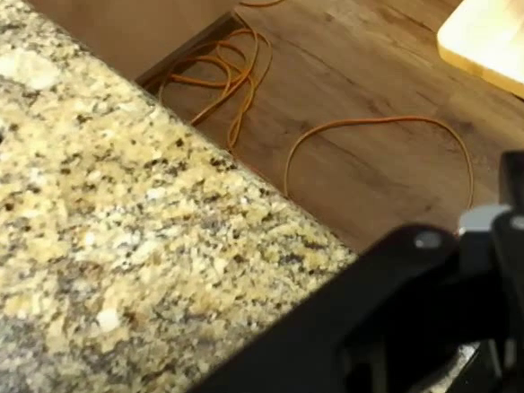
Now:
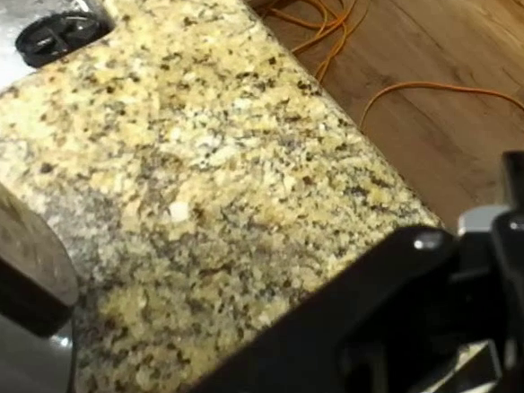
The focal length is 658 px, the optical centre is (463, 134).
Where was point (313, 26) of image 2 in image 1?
[218, 85]
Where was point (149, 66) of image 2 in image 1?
[48, 174]
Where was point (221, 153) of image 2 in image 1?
[142, 250]
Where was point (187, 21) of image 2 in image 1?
[80, 118]
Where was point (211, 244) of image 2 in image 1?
[149, 347]
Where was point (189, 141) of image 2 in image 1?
[106, 243]
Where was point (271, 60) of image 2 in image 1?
[178, 142]
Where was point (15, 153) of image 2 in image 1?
out of view
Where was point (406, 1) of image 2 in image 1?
[308, 42]
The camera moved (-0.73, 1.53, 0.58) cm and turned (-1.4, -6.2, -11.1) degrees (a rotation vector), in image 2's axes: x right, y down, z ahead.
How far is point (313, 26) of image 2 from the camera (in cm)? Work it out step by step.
Match in image 1: (218, 85)
Lens distortion: small
Without the rotation = (218, 85) rotated by (1.4, 6.2, 11.1) degrees = (310, 33)
Shift in y = 33 - 26 = 7 px, too small to triangulate
Depth ≈ 169.2 cm
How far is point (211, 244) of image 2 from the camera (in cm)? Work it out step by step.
Match in image 1: (149, 347)
Lens distortion: small
Without the rotation = (149, 347) rotated by (1.4, 6.2, 11.1) degrees = (203, 266)
Shift in y = 266 - 244 = 22 px
Pixels from centre = 266 - 134 = 132 px
Depth = (focal length * move down - pixels from centre * move ahead) / shift = (658 * 1.53 - 132 * 0.58) / 22 = (1006.74 - 76.56) / 22 = 930.18 / 22 = 42.3 cm
